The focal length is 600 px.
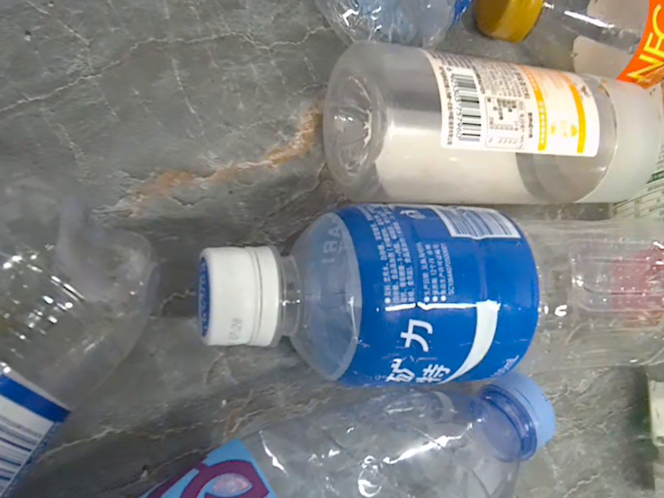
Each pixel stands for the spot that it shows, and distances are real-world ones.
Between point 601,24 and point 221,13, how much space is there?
183mm

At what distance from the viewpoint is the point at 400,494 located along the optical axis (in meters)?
0.194

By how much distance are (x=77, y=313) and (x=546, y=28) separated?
0.248 m

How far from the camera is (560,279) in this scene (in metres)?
0.222

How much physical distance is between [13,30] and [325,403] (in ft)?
0.557

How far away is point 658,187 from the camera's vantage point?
285mm

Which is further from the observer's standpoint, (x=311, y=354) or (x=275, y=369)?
(x=275, y=369)

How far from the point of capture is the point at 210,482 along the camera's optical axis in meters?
0.188

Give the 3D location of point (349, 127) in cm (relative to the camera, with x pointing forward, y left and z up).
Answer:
(24.9, -0.9, 4.5)

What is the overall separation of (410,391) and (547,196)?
0.120 meters

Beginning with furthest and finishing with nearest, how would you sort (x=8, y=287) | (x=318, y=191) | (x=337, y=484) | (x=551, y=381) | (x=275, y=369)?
1. (x=551, y=381)
2. (x=318, y=191)
3. (x=275, y=369)
4. (x=337, y=484)
5. (x=8, y=287)

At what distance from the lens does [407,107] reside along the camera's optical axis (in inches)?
8.92

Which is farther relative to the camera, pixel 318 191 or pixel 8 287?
pixel 318 191

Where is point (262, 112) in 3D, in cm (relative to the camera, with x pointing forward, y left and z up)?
(26.7, 2.7, 5.3)

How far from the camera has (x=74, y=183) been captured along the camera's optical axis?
0.233m

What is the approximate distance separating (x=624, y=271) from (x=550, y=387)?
76 mm

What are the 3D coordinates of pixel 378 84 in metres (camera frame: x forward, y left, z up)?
(0.231, -0.019, 0.057)

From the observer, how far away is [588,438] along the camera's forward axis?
0.289 metres

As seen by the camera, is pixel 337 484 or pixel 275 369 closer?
pixel 337 484

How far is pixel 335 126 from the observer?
259 mm

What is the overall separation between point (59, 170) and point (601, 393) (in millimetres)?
263

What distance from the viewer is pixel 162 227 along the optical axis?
0.786ft

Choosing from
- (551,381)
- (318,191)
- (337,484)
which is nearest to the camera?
(337,484)
